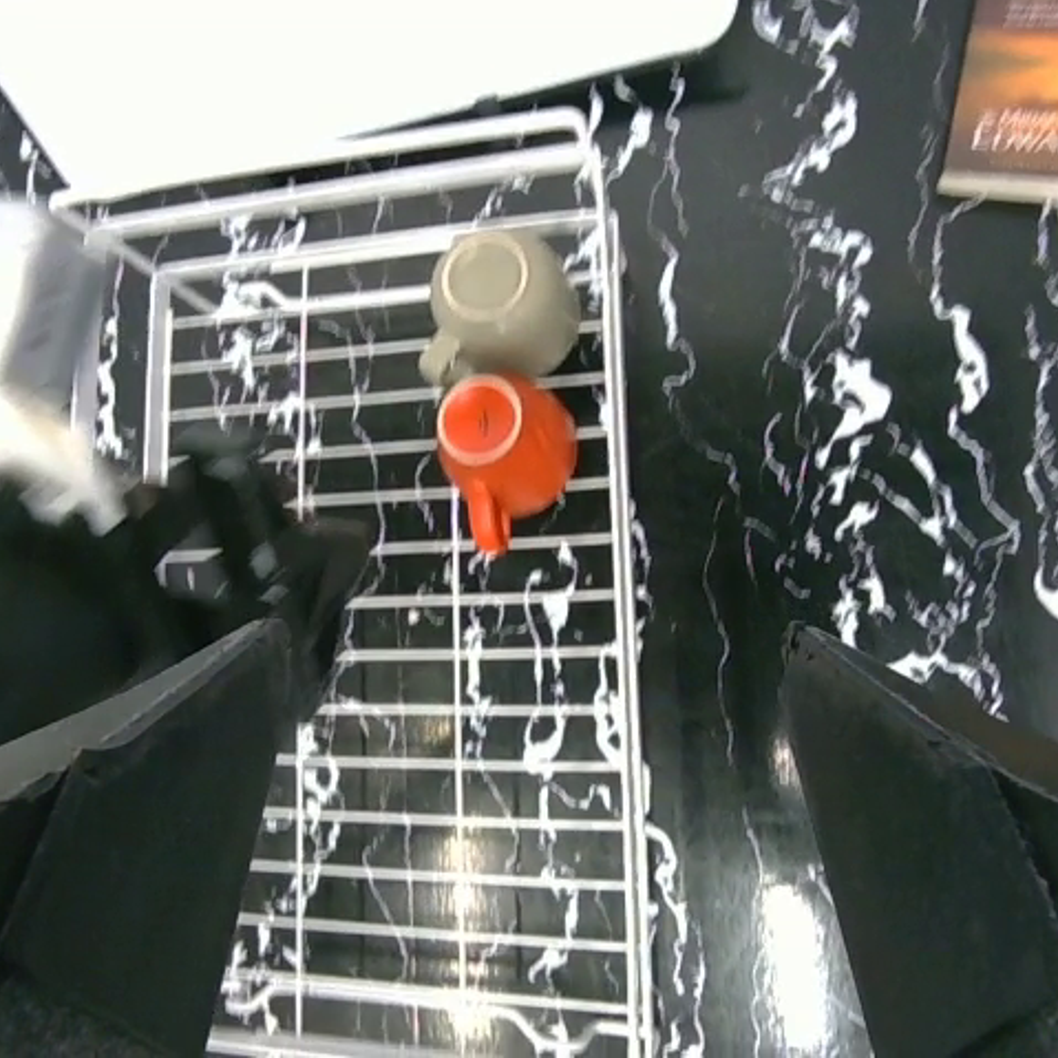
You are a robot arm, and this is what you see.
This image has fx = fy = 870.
For the cup at <509, 449>, the width is 62 millimetres.
Of the dish rack at <449, 882> and the cup at <509, 449>, the camera is farther from the dish rack.
